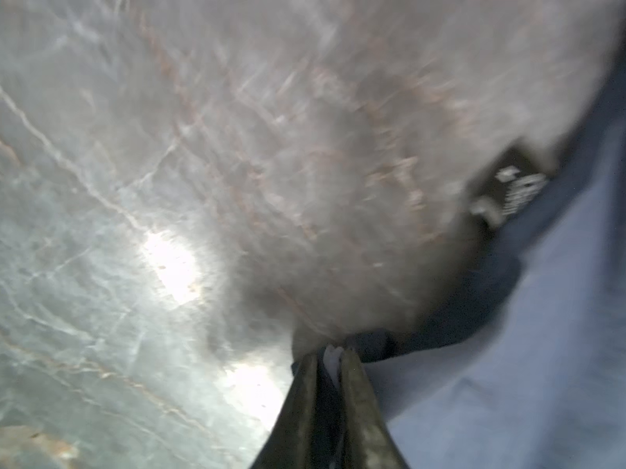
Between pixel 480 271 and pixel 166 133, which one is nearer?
pixel 166 133

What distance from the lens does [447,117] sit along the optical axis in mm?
107

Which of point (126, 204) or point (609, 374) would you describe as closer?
point (126, 204)

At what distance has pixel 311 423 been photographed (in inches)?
2.63

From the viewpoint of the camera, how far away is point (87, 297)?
9.9 cm

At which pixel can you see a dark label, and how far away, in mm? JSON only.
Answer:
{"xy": [510, 187], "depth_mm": 113}

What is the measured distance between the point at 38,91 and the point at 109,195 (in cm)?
3.5

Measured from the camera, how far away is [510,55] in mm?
106

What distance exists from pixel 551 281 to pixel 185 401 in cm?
16.9

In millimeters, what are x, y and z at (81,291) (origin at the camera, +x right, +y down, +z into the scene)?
(-81, 18, 98)

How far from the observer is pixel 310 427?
0.211 ft

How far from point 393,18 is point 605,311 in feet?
0.523

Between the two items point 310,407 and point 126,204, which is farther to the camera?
point 126,204

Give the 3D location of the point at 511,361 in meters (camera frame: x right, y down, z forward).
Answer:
(0.093, 0.056, 0.119)

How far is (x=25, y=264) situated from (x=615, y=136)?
0.804 ft

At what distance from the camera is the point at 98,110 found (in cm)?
9.0

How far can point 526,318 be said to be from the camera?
0.387 ft

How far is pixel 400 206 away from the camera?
0.110 metres
